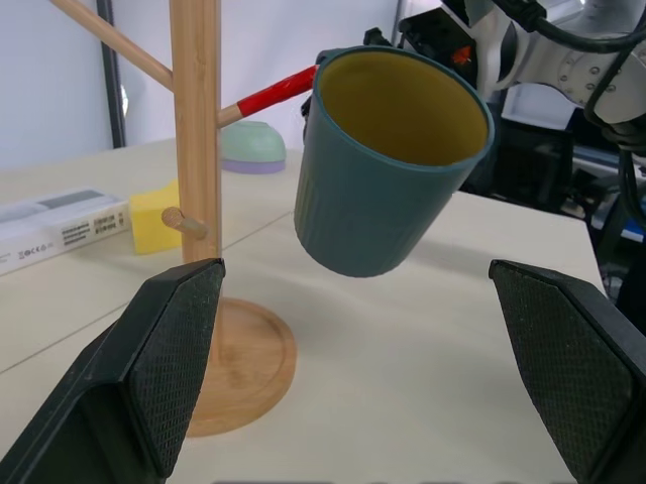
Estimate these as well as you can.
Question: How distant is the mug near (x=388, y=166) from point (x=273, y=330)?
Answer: I get 0.188 meters.

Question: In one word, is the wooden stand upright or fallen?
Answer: Upright

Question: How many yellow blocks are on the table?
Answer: There is one yellow block on the table.

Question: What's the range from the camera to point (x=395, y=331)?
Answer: Roughly 0.331 meters.

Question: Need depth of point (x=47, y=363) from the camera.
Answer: Approximately 0.269 meters.

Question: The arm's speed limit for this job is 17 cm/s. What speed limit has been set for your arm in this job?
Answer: The arm's speed limit is 17 cm/s.

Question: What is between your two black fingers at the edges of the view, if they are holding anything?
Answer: Nothing, they are empty.

